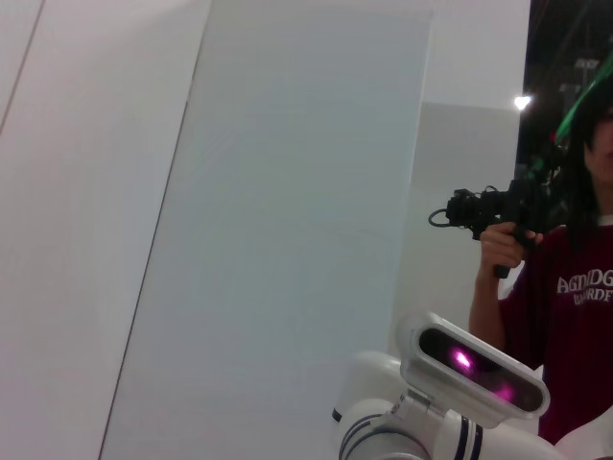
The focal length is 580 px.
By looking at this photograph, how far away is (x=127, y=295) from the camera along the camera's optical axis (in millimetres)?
843

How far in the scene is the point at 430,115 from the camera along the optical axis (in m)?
2.015

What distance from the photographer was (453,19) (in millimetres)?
2067

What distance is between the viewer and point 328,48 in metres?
0.980

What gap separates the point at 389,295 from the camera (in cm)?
87.5

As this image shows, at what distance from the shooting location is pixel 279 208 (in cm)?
90.8

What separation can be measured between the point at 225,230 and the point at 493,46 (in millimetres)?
1521

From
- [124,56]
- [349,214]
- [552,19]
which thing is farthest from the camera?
[552,19]

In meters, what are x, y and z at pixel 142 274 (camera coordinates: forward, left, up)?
(0.881, 0.247, -0.067)

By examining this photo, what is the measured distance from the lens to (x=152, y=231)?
89.4cm

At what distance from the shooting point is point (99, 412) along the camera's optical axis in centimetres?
80.9

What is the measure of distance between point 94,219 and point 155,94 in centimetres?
22.3

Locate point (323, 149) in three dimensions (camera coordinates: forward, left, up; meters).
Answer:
(0.933, -0.028, 0.129)

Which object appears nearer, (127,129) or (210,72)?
(127,129)

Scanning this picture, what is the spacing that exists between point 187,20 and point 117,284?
432mm

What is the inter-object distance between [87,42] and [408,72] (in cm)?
51.2

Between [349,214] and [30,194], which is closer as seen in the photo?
[30,194]

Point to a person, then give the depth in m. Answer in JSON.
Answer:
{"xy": [576, 286], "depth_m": 0.915}
